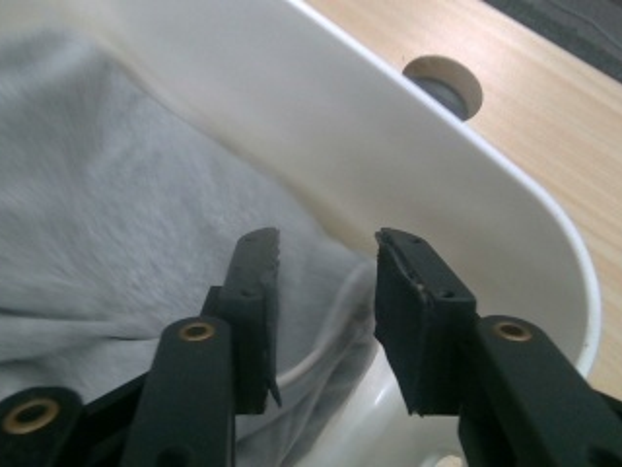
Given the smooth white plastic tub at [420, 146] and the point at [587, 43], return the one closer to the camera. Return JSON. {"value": "smooth white plastic tub at [420, 146]"}
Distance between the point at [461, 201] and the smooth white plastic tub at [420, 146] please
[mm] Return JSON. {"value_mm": 19}
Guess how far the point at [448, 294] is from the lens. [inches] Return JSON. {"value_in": 3.0}
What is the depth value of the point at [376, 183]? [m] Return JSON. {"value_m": 0.154}
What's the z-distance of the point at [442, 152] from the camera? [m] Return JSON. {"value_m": 0.109}
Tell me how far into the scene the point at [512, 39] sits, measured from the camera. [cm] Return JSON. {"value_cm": 27.6}
